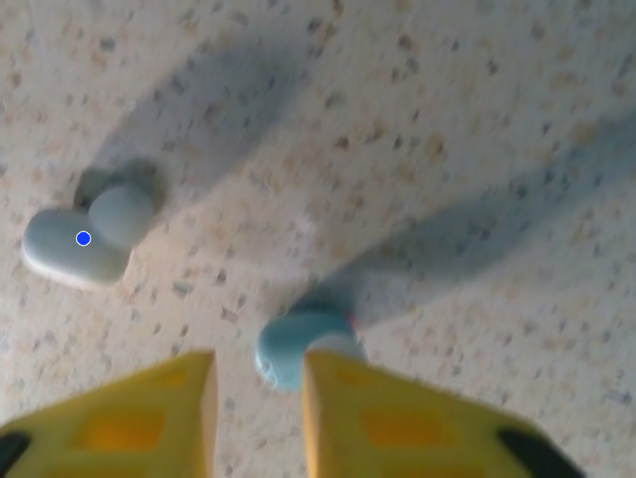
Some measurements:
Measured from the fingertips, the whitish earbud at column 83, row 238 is 0.04 meters away.
